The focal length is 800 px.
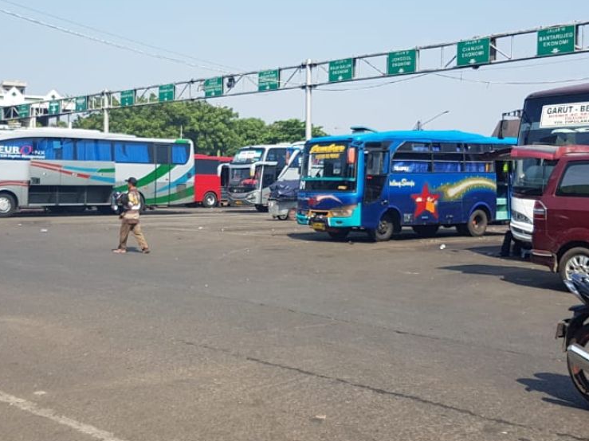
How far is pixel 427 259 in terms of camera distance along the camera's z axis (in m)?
16.9

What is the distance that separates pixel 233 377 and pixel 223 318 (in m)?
2.85

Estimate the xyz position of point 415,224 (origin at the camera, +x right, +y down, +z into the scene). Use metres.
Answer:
(3.25, 0.11, 22.03)

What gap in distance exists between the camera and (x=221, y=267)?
14.8m

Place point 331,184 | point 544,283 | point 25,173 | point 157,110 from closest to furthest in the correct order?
point 544,283 → point 331,184 → point 25,173 → point 157,110

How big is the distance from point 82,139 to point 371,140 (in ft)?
52.3

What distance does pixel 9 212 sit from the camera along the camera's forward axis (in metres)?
30.3

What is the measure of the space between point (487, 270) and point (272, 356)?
8550 millimetres

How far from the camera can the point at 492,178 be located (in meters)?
24.3

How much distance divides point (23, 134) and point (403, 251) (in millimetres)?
17725

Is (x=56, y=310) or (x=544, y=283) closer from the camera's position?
(x=56, y=310)

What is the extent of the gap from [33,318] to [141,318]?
48.5 inches

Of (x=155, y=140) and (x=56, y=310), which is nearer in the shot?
(x=56, y=310)

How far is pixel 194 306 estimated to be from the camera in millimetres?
10255

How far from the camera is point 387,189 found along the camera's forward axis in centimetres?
2104

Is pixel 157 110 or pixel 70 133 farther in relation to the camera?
pixel 157 110

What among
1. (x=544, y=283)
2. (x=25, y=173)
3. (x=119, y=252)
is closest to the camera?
(x=544, y=283)

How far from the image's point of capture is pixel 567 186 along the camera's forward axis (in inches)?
489

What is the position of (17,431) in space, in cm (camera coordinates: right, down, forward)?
(-179, 137, 513)

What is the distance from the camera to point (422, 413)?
5.77 meters

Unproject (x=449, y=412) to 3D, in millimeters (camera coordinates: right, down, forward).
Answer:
(1083, 1347, 5814)

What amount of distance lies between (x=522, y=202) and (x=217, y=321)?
8.63 metres

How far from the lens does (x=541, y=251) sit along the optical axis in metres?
12.6
